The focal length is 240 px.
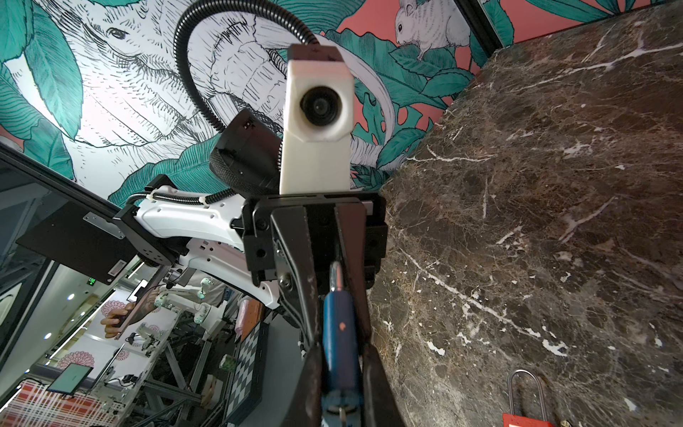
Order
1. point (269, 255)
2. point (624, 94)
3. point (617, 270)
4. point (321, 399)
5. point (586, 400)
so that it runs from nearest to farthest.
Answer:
point (321, 399)
point (269, 255)
point (586, 400)
point (617, 270)
point (624, 94)

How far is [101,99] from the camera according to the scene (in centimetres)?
58.2

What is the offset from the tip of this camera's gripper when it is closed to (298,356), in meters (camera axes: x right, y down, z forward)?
(-0.095, 0.257, 0.488)

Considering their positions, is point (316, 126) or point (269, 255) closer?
point (316, 126)

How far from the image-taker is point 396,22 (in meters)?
0.630

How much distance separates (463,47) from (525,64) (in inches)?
8.48

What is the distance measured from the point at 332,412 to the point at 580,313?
313mm

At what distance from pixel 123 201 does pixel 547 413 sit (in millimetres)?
962

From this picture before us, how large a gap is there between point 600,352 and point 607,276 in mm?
74

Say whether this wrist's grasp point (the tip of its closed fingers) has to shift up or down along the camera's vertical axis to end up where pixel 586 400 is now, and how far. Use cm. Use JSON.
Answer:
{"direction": "down", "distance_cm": 9.9}

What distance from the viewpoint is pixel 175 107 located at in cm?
61.4

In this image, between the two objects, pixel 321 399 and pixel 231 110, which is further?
pixel 231 110

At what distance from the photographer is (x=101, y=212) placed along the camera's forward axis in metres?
0.672

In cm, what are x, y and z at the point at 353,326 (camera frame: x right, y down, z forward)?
(0.6, 3.7, 9.0)

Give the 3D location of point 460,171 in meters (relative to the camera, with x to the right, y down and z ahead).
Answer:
(0.254, -0.097, 0.498)

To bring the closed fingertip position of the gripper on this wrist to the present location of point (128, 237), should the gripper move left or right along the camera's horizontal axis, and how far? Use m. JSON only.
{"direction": "left", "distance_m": 0.309}

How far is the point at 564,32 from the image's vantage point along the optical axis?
1.591ft

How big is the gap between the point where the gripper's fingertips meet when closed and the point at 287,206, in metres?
0.085

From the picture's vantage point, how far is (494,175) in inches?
16.78

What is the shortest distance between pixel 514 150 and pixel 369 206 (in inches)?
15.55

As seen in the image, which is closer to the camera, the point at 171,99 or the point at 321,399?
the point at 321,399

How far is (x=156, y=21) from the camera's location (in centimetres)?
54.2

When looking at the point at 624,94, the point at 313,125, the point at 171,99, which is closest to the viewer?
the point at 313,125

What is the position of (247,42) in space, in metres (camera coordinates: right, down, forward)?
(-0.225, -0.412, 0.589)

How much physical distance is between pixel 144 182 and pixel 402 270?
72.6 centimetres

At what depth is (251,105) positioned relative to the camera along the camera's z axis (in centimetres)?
64.2

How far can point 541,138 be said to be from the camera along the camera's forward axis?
39.3 cm
